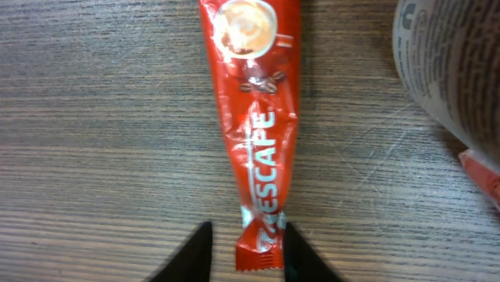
How far is the red packet at (251, 27) from my fingertips?
A: 2.8 in
B: 4.8 in
=> A
